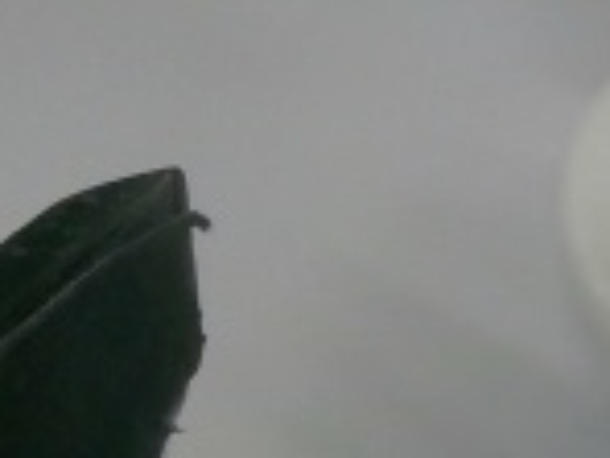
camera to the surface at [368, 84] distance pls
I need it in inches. 11.6 in
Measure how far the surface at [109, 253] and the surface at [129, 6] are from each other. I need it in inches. 12.3 in
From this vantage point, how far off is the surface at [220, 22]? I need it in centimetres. 34.4 cm
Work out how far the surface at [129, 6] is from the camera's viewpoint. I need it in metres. 0.372 m
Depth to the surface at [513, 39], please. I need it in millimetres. 286 mm
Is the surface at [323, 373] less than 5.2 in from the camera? nope
